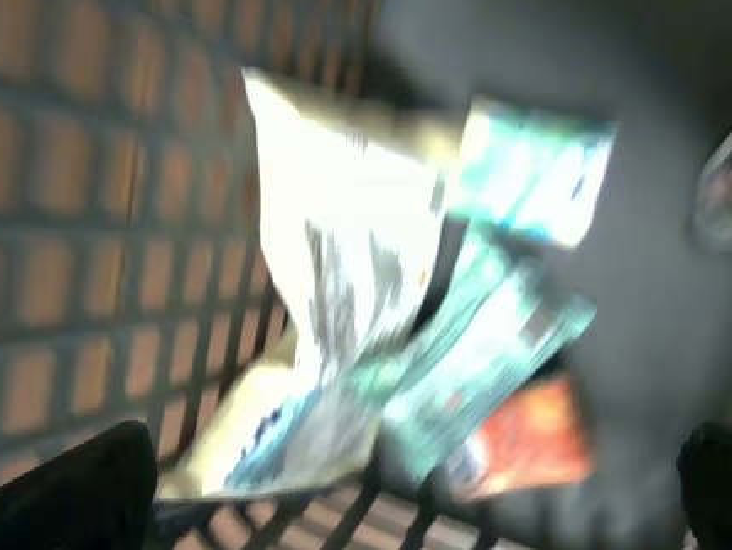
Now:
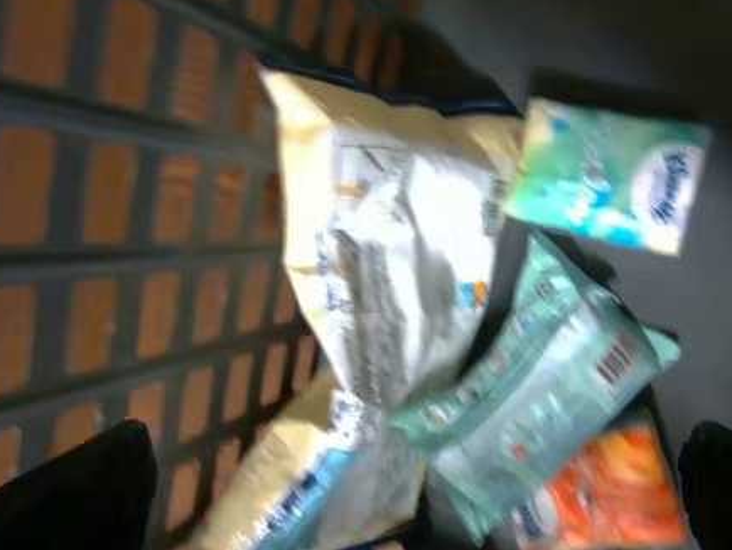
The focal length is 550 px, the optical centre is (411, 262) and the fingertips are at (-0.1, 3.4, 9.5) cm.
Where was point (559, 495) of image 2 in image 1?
[487, 442]
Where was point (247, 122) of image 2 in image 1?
[231, 126]
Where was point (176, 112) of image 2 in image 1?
[177, 117]
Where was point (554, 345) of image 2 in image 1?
[482, 317]
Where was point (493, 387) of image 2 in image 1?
[431, 349]
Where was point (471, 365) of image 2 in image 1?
[414, 332]
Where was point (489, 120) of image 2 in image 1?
[435, 126]
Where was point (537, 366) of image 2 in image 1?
[468, 333]
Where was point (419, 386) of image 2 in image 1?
[370, 346]
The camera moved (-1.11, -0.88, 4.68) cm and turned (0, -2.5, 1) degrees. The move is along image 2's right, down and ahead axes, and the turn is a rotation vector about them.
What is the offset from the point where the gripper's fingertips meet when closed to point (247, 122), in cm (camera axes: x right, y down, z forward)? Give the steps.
Same point in image 1: (231, 126)
Lens distortion: small
Corrected for the turn = (231, 126) rotated by (0, 2.5, -1) degrees = (255, 131)
Parallax in y = 131 - 122 = 9 px, too small to triangulate
Depth by eye: about 18.0 cm
Right of the camera = (x - centre x) * depth / focal length = (247 - 411) * 18.0 / 550 = -5.4 cm
Down from the camera = (y - centre y) * depth / focal length = (122 - 262) * 18.0 / 550 = -4.6 cm
Offset = (right, down, depth) - fingertips = (-5.4, -4.6, 18.0) - (-0.1, 3.4, 9.5) = (-5.3, -8.0, 8.5) cm
Between the fingers? no
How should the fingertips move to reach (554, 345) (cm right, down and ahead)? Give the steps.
Same point in image 1: (482, 317)
Lens distortion: small
Corrected for the turn = (482, 317) rotated by (0, 2.5, -1) degrees = (508, 316)
Parallax in x = 508 - 554 = -46 px
Pixels from centre = 508 - 411 = 97 px
Depth = (focal length * move right - pixels from centre * move ahead) / parallax = (550 * (-1.11) - 97 * 4.68) / (-46) = (-610.5 - 453.96) / (-46) = -1064.46 / (-46) = 23.1 cm
Right of the camera = (x - centre x) * depth / focal length = (554 - 411) * 23.1 / 550 = 6.0 cm
Down from the camera = (y - centre y) * depth / focal length = (345 - 262) * 23.1 / 550 = 3.5 cm
Offset = (right, down, depth) - fingertips = (6.0, 3.5, 23.1) - (-0.1, 3.4, 9.5) = (6.1, 0.1, 13.6) cm
Between the fingers? no
